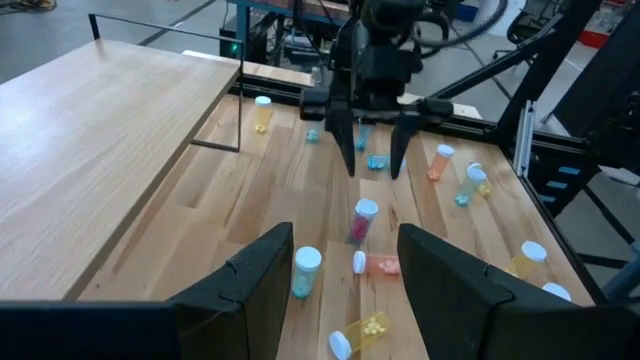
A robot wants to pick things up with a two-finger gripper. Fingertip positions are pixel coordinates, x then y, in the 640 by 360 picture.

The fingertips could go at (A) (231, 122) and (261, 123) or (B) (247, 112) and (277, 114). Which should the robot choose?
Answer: B

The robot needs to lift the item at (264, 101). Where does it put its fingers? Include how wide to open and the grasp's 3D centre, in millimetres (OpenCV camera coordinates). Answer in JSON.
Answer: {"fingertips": [[250, 113], [275, 115]], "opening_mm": 45, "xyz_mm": [-107, -122, 581]}

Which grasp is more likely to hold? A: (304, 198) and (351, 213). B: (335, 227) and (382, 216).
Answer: B

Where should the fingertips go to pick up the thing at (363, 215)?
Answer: [[344, 216], [379, 230]]

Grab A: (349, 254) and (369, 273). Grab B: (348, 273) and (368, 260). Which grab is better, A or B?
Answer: B

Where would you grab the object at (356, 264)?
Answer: [[347, 272], [366, 258]]

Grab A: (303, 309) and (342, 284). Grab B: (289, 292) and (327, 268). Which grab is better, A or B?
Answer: B

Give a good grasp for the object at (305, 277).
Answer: [[285, 272], [326, 275]]

